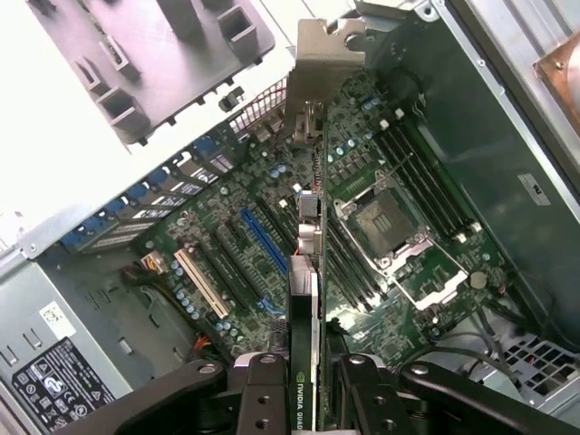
For this photo, is point (559, 53) or point (217, 404) closer to the camera?
(A) point (559, 53)
(B) point (217, 404)
B
Tell me the distance between the camera and point (427, 48).
(A) 283 millimeters
(B) 580 millimeters
(C) 67 millimeters
(D) 138 millimeters
A
I want to know how far point (476, 96) is from the camera.
(A) 477 millimeters
(B) 265 millimeters
B
Need the camera-distance difference: point (87, 177) minus point (24, 389).
(A) 103 millimeters
(B) 158 millimeters
B
